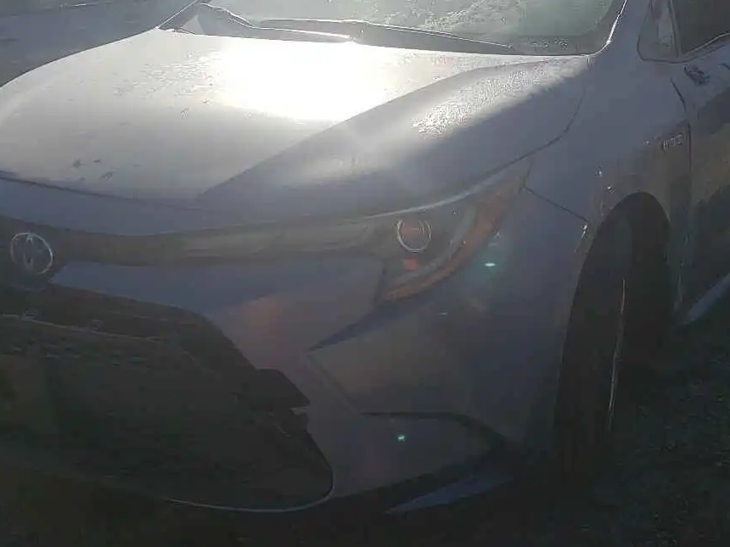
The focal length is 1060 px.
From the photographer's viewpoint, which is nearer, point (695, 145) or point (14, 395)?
point (14, 395)

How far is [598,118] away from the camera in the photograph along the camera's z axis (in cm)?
261

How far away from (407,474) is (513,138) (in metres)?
0.78

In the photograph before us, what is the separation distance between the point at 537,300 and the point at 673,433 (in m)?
1.01

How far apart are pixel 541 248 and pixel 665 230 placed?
731 millimetres

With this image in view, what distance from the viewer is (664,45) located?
3.03 metres

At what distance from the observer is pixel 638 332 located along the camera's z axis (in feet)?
10.0

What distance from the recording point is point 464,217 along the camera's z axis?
89.0 inches

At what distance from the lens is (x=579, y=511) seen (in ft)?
8.89

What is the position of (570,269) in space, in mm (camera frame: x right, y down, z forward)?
(469, -10, 2394)

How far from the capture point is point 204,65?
2.98 m

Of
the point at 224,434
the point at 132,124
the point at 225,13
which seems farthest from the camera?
the point at 225,13

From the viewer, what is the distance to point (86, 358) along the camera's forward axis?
218cm

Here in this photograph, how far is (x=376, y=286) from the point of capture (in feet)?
7.17

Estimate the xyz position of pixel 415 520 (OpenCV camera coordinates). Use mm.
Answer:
(128, 608, 2685)

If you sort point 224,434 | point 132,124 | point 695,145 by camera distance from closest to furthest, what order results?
point 224,434 → point 132,124 → point 695,145

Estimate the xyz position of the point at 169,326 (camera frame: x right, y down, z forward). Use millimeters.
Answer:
(-391, 105, 2183)

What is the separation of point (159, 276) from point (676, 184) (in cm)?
150

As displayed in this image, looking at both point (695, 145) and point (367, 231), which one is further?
point (695, 145)

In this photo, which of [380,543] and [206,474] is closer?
[206,474]

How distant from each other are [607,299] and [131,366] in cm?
116

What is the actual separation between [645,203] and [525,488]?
807 mm

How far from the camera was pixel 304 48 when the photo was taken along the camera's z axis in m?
3.08
